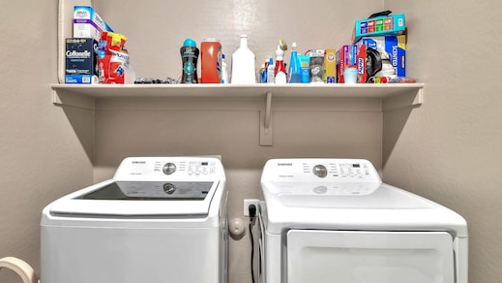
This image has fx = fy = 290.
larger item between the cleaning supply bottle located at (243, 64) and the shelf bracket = the shelf bracket
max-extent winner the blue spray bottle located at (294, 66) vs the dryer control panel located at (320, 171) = the dryer control panel
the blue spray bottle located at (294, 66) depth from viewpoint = 1.6 meters
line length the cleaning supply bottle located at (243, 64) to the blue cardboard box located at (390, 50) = 0.8 meters
